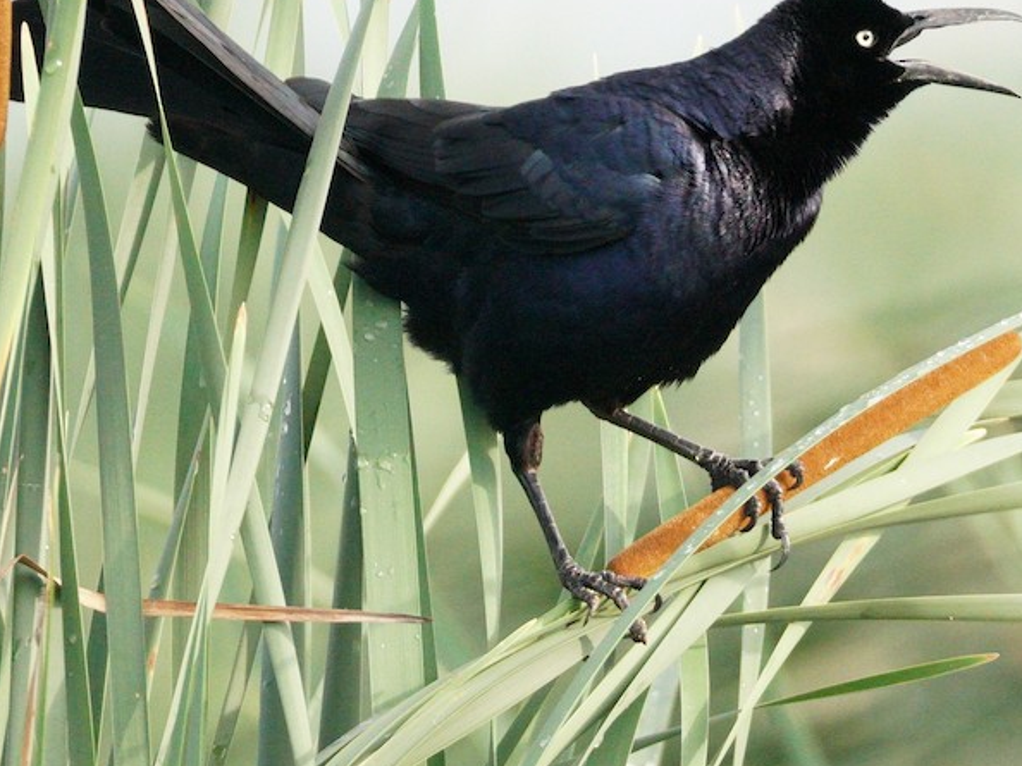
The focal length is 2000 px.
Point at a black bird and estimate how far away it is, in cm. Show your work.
Position in the image: (532, 190)
Opposite edges: (19, 92), (797, 240)
Size in the image = √((797 − 19)² + (240 − 92)²) = 792 px
Physical size ≈ 27.0 cm
Depth = focal length × physical size ÷ size in the image = 2000 × 27.0 ÷ 792 = 68.2 cm
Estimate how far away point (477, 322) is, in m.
0.676
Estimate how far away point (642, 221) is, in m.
0.681
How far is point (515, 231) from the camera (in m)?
0.687
